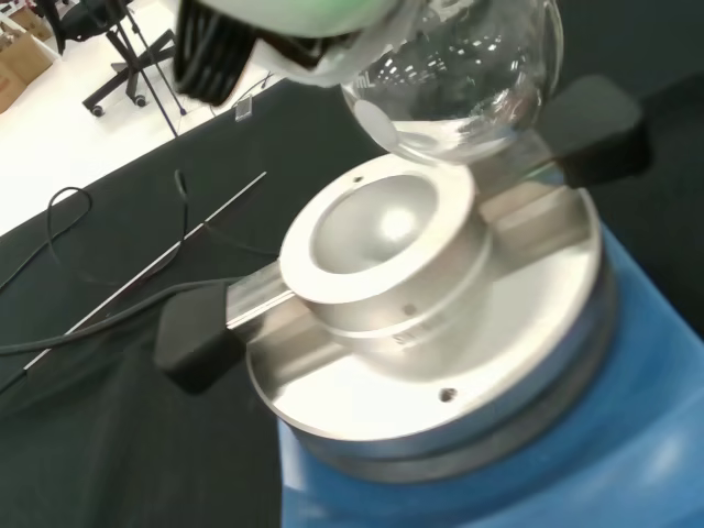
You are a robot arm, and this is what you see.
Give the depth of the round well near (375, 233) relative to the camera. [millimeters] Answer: It's roughly 245mm from the lens.
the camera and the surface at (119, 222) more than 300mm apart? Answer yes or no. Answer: Yes.
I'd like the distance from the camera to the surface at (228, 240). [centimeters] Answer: The depth is 52.4cm.
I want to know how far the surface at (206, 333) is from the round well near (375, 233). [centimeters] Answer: Just about 7.2cm.
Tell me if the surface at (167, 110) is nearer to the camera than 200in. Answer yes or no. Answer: Yes.
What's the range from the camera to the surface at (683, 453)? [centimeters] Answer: 19.5cm.
